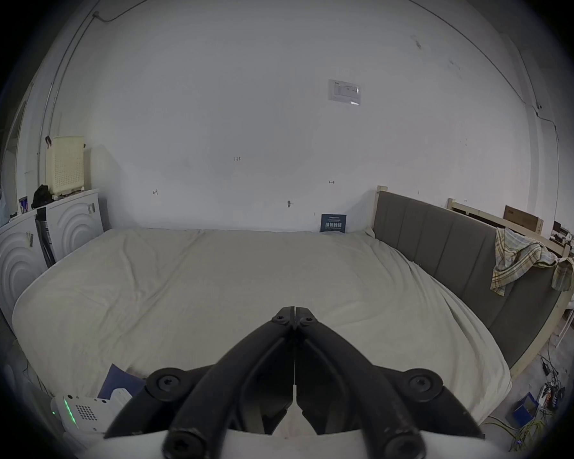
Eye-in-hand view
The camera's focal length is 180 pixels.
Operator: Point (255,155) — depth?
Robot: ~107.6 cm
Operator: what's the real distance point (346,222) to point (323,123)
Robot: ~69.5 cm
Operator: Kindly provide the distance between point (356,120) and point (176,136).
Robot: ~121.7 cm
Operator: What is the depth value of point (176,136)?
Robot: ~99.7 cm
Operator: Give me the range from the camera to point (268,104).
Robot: ~97.6 cm
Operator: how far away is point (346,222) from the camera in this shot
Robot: ~123.5 cm
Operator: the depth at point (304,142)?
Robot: ~106.5 cm
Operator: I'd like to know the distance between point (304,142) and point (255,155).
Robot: ~32.0 cm
